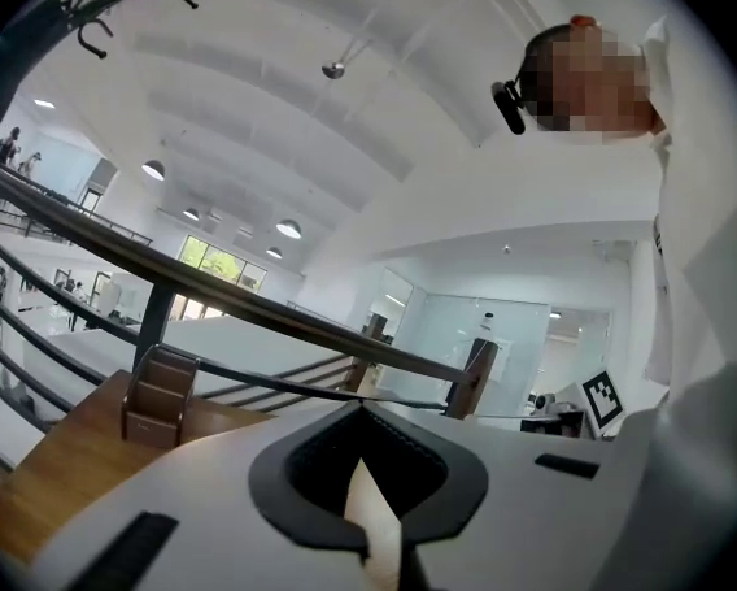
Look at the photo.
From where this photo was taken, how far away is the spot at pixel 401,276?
4.19 m.

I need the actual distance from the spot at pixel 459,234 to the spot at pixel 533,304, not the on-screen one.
2.06 m.

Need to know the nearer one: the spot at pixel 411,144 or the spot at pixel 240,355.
The spot at pixel 240,355.

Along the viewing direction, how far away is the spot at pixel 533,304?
2.62 m.

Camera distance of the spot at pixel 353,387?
2.36 m.

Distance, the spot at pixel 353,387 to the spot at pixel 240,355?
1.41 m.

